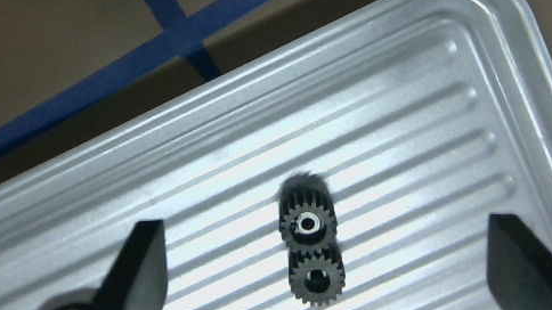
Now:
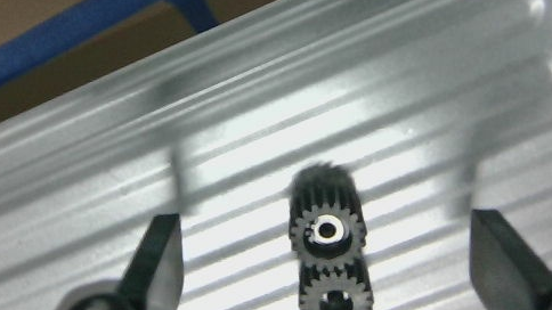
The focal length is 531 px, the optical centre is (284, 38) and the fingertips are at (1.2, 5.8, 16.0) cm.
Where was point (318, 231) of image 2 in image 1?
[301, 225]
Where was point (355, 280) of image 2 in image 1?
[330, 261]
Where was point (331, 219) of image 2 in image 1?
[310, 215]
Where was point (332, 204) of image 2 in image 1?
[310, 203]
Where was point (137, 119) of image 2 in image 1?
[160, 146]
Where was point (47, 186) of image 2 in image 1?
[92, 201]
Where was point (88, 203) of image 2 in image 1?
[124, 213]
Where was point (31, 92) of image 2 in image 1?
[81, 129]
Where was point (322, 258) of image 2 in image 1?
[304, 244]
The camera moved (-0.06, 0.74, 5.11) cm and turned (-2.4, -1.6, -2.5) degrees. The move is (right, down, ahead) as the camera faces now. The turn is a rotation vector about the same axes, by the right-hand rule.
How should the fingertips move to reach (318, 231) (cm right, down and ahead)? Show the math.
Same point in image 1: (301, 225)
Lens distortion: small
With the camera's turn undone = (301, 225) rotated by (2.4, 1.6, 2.5) degrees = (308, 201)
Parallax in y = 201 - 231 = -30 px
Pixels from centre = 201 - 38 = 163 px
Depth = (focal length * move down - pixels from centre * move ahead) / parallax = (531 * 0.74 - 163 * 5.11) / (-30) = (392.94 - 832.93) / (-30) = -439.99 / (-30) = 14.7 cm
Right of the camera = (x - centre x) * depth / focal length = (318 - 284) * 14.7 / 531 = 0.9 cm
Down from the camera = (y - centre y) * depth / focal length = (231 - 38) * 14.7 / 531 = 5.3 cm
From the fingertips = (right, down, depth) - fingertips = (0.9, 5.3, 14.7) - (1.2, 5.8, 16.0) = (-0.3, -0.5, -1.3) cm
Is that point where the fingertips would close? yes
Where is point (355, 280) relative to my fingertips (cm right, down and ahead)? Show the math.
Same point in image 1: (330, 261)
Lens distortion: small
With the camera's turn undone = (330, 261) rotated by (2.4, 1.6, 2.5) degrees = (335, 238)
Parallax in y = 238 - 280 = -42 px
Pixels from centre = 238 - 38 = 200 px
Depth = (focal length * move down - pixels from centre * move ahead) / parallax = (531 * 0.74 - 200 * 5.11) / (-42) = (392.94 - 1022) / (-42) = -629.06 / (-42) = 15.0 cm
Right of the camera = (x - centre x) * depth / focal length = (355 - 284) * 15.0 / 531 = 2.0 cm
Down from the camera = (y - centre y) * depth / focal length = (280 - 38) * 15.0 / 531 = 6.8 cm
From the fingertips = (right, down, depth) - fingertips = (2.0, 6.8, 15.0) - (1.2, 5.8, 16.0) = (0.8, 1.0, -1.0) cm
Is that point where the fingertips would close? yes
